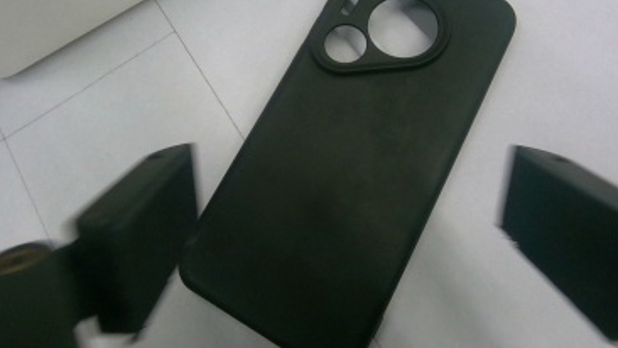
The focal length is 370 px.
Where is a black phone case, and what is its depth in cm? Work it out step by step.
Position in the image: (311, 223)
Endpoints: (263, 113), (437, 193)
Size in the image = √((437 - 263)² + (193 - 113)²) = 192 px
Physical size ≈ 7.6 cm
Distance from the camera = focal length · physical size / size in the image = 370 · 7.6 / 192 = 14.6 cm
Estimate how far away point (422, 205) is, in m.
0.138
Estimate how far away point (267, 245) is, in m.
0.138
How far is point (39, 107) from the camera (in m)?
0.171
